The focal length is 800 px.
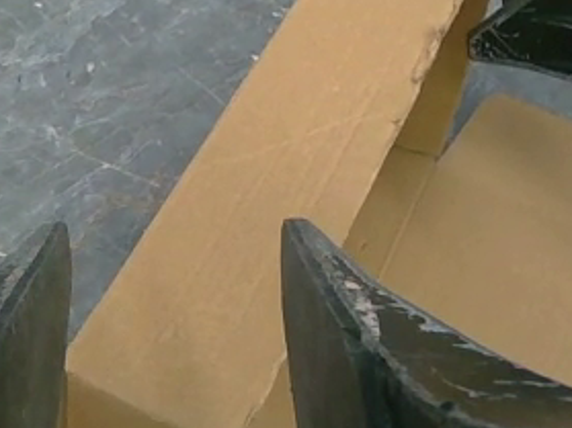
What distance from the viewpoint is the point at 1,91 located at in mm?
492

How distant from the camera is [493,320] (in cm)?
45.4

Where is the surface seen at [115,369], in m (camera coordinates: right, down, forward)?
(-0.050, 0.046, 0.236)

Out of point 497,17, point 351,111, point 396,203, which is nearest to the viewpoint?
point 351,111

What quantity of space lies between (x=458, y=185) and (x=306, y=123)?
0.23m

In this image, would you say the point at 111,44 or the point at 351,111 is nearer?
the point at 351,111

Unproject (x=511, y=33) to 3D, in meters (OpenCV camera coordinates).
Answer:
(0.098, -0.080, 0.360)

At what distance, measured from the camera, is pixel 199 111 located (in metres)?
0.50

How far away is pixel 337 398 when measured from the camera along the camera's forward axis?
9.7 cm

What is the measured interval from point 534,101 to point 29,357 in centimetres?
47.6

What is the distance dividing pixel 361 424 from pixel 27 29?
19.41 inches

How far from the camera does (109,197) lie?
46.4cm

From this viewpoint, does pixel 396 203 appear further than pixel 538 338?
Yes

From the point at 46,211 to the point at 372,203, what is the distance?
0.19 metres

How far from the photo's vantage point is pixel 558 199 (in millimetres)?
496

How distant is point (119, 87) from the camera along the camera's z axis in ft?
1.65

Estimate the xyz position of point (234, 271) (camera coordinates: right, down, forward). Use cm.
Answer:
(-1.7, 1.8, 25.4)

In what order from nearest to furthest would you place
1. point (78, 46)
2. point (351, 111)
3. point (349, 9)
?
point (351, 111) < point (349, 9) < point (78, 46)

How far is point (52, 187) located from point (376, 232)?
0.19 meters

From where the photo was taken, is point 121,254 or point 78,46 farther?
point 78,46

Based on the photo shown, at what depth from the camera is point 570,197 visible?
49.7cm

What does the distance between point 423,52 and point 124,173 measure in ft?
0.75

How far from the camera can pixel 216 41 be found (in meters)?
0.53
